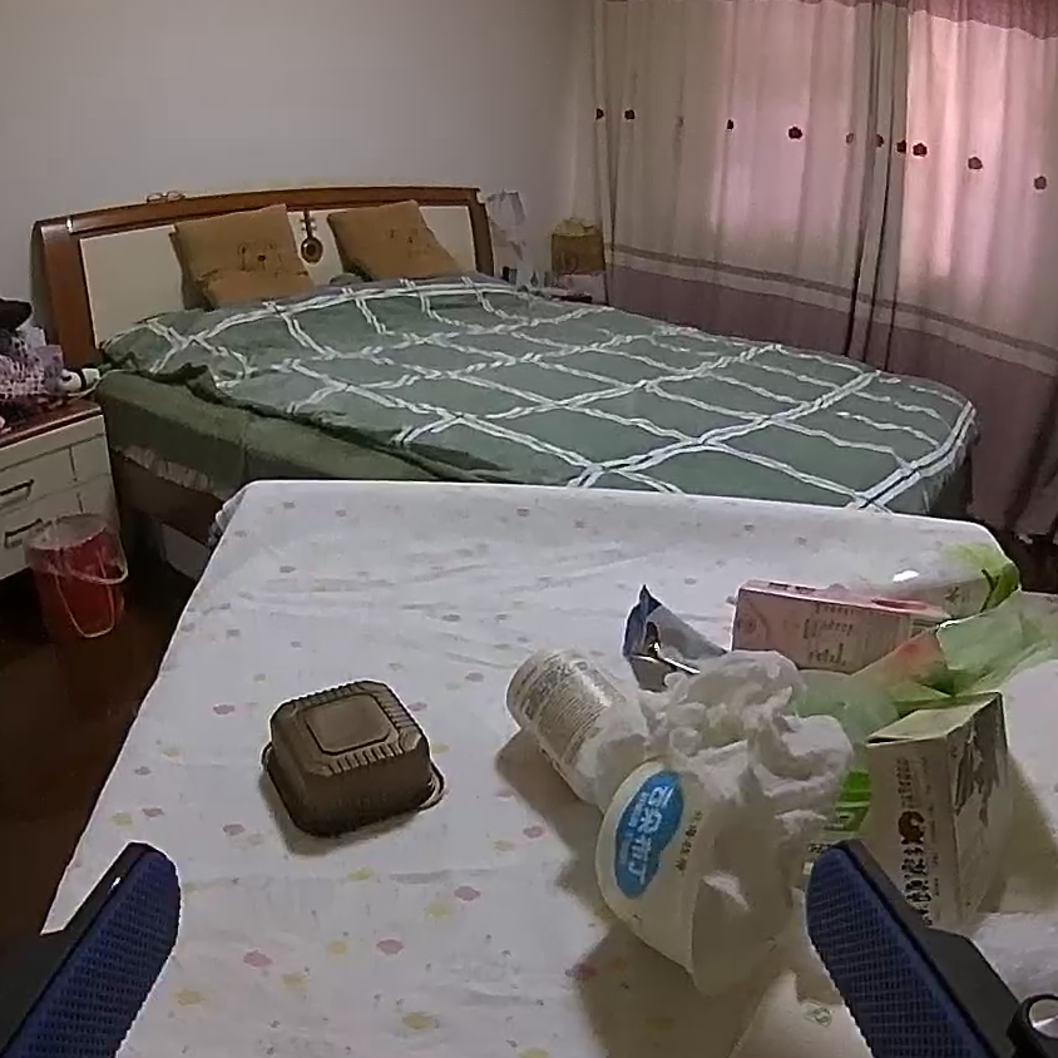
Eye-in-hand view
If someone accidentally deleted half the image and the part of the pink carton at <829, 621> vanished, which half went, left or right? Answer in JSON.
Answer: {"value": "right"}
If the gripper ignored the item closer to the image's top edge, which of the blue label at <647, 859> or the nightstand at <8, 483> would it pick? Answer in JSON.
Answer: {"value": "the blue label"}
